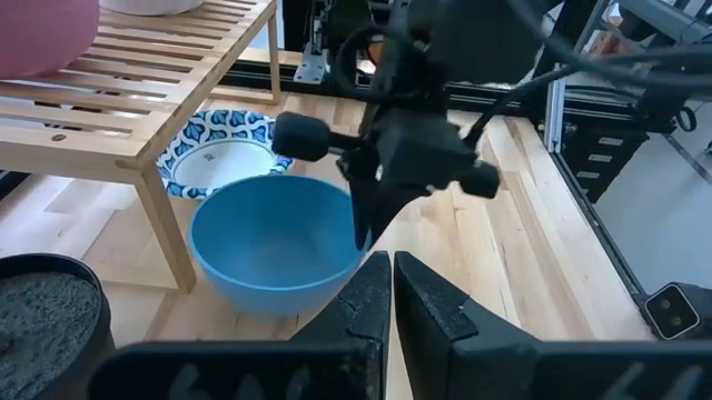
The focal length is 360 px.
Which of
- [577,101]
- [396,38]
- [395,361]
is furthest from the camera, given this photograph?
[577,101]

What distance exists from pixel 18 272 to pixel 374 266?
0.965 feet

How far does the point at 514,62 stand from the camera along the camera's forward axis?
7.73 inches

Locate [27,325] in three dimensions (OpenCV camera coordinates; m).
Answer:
(-0.215, 0.079, 0.231)

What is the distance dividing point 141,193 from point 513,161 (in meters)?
0.511

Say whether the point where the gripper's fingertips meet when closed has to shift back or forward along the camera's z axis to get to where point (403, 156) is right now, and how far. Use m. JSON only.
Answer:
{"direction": "forward", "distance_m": 0.119}

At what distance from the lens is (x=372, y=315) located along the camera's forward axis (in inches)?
2.61

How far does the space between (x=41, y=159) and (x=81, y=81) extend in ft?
0.289

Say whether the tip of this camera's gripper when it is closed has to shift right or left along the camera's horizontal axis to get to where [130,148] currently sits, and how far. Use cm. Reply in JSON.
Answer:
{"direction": "left", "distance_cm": 16.2}

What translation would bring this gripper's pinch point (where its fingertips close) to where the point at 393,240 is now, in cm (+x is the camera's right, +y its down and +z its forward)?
(3.0, 2.4, 31.5)

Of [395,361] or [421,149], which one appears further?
[395,361]

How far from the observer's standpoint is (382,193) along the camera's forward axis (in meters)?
0.289

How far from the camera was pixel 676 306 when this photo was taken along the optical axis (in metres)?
0.345

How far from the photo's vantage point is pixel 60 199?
0.416 m

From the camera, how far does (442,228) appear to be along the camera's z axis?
17.61 inches

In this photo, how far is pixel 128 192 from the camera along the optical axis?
0.434m

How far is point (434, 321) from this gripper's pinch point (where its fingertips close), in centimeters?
4.4

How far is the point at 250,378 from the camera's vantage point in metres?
0.036

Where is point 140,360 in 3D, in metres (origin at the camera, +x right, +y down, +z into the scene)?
(-0.021, 0.015, 0.035)

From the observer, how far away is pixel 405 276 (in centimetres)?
8.7

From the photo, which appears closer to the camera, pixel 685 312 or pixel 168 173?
pixel 685 312

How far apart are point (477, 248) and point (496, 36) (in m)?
0.289

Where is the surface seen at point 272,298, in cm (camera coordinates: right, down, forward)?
(-6.7, 7.3, 27.8)

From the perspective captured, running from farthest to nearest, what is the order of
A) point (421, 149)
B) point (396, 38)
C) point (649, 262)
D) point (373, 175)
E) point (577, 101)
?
point (649, 262)
point (577, 101)
point (373, 175)
point (396, 38)
point (421, 149)

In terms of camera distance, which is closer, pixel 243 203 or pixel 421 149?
pixel 421 149

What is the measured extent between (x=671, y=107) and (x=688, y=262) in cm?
137.2

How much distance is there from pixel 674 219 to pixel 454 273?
2.054 metres
